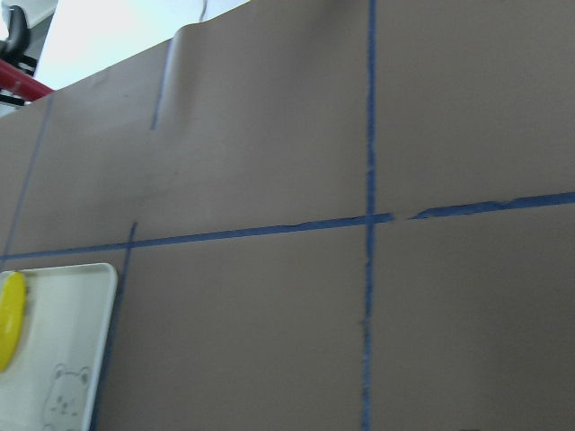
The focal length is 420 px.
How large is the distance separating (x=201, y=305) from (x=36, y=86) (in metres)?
0.961

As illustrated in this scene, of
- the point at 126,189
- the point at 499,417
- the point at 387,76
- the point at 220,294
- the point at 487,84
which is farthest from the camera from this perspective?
the point at 126,189

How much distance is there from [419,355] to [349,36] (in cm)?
40.0

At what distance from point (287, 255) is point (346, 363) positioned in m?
0.139

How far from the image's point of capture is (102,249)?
0.691 m

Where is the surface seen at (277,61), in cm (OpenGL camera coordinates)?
(-1.7, 22.3, -60.5)

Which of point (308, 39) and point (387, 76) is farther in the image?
point (308, 39)

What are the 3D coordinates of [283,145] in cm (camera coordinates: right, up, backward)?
(-0.7, 9.2, -55.0)

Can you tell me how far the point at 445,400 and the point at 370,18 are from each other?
17.80 inches

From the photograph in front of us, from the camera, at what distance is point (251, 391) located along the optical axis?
0.465 metres

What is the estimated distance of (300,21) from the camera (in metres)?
0.604

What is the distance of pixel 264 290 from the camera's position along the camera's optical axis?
0.497 m

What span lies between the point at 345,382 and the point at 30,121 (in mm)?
984

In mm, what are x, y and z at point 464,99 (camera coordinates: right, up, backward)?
(185, 121, -437)

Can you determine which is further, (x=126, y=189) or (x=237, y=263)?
(x=126, y=189)

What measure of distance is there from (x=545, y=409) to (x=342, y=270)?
0.695 feet

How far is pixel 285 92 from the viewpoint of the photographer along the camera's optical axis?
57.8 centimetres

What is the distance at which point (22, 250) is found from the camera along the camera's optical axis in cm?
83.1

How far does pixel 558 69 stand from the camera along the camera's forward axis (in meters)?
0.395

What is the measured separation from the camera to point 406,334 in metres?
0.396

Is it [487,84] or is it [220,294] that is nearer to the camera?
[487,84]

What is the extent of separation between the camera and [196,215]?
0.598 metres

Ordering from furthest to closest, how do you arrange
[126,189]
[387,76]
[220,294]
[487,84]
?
[126,189], [220,294], [387,76], [487,84]
